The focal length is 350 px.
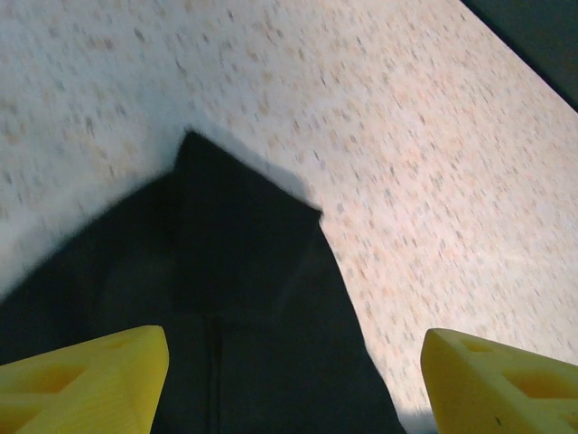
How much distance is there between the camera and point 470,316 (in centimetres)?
24.0

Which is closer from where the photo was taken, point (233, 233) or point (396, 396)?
point (233, 233)

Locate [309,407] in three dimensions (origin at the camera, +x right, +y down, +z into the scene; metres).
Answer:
(0.010, 0.094, 0.172)

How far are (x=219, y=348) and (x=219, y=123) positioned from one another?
0.099 metres

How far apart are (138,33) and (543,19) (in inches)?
11.24

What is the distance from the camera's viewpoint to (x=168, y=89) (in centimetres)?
14.8

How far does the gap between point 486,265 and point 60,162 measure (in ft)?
0.865

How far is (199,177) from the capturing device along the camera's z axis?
14.3 cm

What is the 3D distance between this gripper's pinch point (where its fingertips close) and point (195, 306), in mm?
64

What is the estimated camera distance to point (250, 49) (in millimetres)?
169

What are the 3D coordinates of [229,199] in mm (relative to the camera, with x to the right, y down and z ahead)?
(-24, -7, 146)

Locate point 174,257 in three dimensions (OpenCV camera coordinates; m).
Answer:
(-0.046, 0.017, 0.143)

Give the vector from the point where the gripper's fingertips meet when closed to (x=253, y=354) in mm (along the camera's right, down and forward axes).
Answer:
(-17, 29, 66)

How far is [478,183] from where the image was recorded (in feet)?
0.826

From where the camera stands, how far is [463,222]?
0.241m

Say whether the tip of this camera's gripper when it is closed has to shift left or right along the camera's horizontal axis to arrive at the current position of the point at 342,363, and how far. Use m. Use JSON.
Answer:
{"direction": "right", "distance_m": 0.027}

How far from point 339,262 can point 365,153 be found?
6.4 cm

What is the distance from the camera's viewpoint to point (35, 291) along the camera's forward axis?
0.121m

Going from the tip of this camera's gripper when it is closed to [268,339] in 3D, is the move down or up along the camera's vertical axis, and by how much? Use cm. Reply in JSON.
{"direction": "down", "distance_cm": 2.3}

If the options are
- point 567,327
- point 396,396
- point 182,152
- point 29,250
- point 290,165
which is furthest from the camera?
point 567,327

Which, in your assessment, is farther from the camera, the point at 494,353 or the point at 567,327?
the point at 567,327

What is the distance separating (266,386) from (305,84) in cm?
15.0

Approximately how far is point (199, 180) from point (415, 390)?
0.584ft

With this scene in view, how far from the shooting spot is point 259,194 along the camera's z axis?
0.152m

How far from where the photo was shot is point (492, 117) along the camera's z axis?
266 millimetres

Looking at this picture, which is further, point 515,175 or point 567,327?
point 567,327

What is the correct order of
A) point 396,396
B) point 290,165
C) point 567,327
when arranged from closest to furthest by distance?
point 290,165, point 396,396, point 567,327
